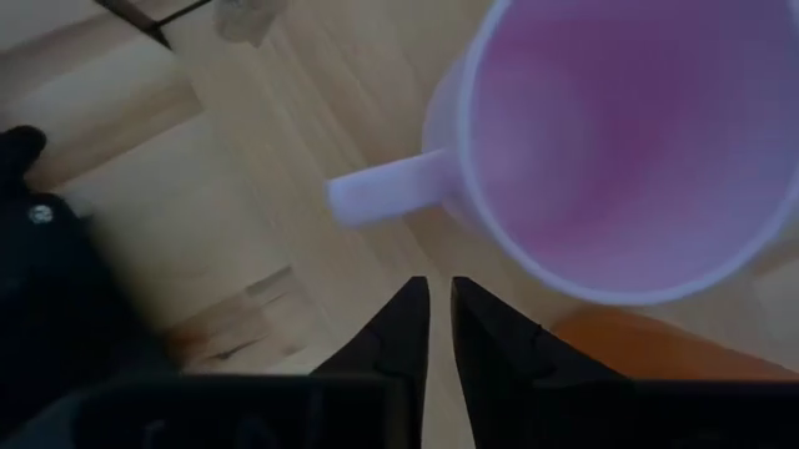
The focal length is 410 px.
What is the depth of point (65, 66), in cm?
19.7
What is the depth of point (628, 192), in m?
0.14
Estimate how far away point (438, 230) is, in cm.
18.7
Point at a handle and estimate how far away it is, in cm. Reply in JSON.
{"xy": [403, 186], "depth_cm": 10.2}
